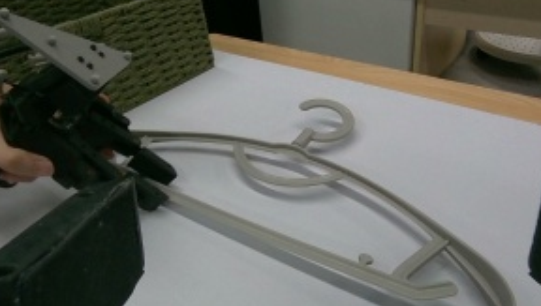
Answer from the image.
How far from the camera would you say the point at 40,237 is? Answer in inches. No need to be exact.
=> Approx. 3 inches.
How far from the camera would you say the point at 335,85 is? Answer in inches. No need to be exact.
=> Approx. 20 inches.
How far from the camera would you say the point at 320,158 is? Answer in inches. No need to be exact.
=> Approx. 15 inches.
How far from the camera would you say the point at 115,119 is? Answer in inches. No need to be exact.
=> Approx. 15 inches.
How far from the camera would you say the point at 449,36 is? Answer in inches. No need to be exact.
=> Approx. 69 inches.
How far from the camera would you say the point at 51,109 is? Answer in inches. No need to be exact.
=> Approx. 13 inches.
